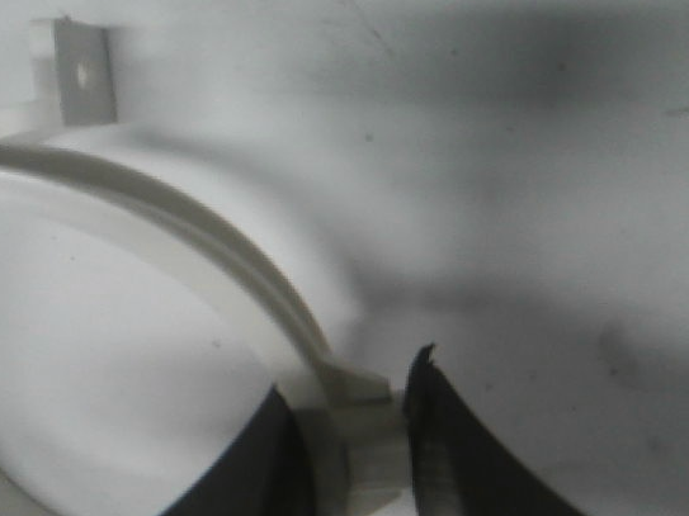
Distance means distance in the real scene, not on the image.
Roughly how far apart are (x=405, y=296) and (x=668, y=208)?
0.059 meters

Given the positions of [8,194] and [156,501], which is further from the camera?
[156,501]

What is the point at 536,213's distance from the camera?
13.6 centimetres

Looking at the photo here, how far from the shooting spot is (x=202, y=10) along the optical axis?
0.135 m

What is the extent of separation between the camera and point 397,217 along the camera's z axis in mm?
140

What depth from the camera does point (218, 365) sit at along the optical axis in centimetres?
15.4

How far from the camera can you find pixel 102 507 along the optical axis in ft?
0.541

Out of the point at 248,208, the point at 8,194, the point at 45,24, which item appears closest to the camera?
the point at 8,194

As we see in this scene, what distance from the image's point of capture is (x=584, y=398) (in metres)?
0.143

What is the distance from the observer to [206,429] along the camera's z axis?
15.8cm

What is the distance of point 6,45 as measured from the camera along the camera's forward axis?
0.468ft

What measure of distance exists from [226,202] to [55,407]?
0.071m

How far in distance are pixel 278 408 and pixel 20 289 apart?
0.092 metres

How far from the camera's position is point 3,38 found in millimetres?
143

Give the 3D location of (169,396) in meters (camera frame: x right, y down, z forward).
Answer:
(-0.044, 0.034, 0.157)

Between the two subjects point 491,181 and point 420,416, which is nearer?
point 420,416

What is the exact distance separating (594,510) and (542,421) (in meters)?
0.025

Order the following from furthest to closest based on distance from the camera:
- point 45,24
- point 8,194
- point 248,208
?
point 248,208 → point 45,24 → point 8,194

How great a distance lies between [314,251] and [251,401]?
4.1 centimetres

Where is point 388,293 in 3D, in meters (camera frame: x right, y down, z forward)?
(0.010, 0.008, 0.143)

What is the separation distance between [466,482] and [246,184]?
0.287ft

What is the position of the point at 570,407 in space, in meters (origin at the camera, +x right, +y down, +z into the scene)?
(0.052, 0.034, 0.144)

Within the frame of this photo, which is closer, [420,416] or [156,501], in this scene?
[420,416]
